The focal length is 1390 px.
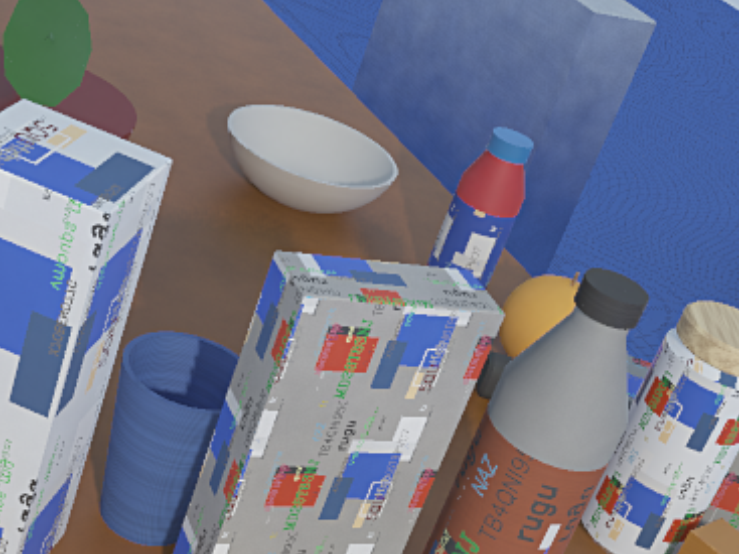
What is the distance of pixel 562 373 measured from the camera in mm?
612

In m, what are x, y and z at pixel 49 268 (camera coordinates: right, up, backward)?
(-0.120, 0.003, -0.519)

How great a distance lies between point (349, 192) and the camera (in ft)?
3.339

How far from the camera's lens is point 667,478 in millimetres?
754

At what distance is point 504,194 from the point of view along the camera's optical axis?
0.964 m

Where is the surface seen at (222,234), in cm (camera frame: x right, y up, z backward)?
(-10.4, 3.0, -97.8)

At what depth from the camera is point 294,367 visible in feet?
1.847

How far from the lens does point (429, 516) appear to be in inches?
30.04

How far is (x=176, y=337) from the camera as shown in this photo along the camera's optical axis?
0.670 metres

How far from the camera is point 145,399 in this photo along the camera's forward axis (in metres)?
0.622

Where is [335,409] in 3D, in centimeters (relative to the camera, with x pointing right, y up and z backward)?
(-1.4, -5.6, -58.4)

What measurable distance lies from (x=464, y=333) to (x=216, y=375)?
14.7cm

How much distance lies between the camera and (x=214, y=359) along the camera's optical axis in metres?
0.675
